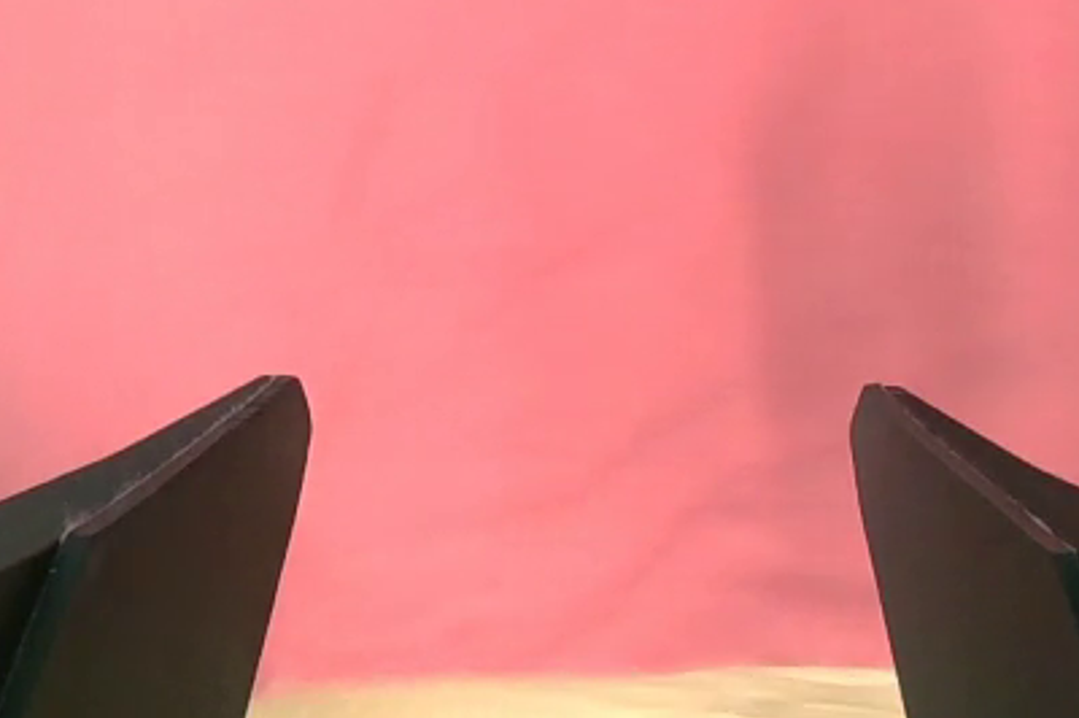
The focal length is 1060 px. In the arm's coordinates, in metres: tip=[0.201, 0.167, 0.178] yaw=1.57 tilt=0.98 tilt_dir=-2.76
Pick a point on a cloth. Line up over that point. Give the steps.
Cloth: pixel (597, 58)
Spot straight below the gripper: (870, 359)
Error right in the picture: about -0.085 m
Error up in the picture: about 0.092 m
Picture right, in the arm's axes = (cos(yaw), sin(yaw)) = (cos(1.57), sin(1.57)) = (0.001, 1.000)
Picture up, in the arm's axes = (-sin(yaw), cos(yaw)) = (-1.000, 0.001)
Move = error right * picture right + error up * picture up = -0.085 * (0.001, 1.000) + 0.092 * (-1.000, 0.001) = (-0.092, -0.085) m
Goal = tip + move = (0.201, 0.167) + (-0.092, -0.085) = (0.109, 0.082) m
Length of the move = sqrt((-0.092)^2 + (-0.085)^2) = 0.125 m
Lined up before moving (within 0.02 m)? 0.125 >= 0.02, so no
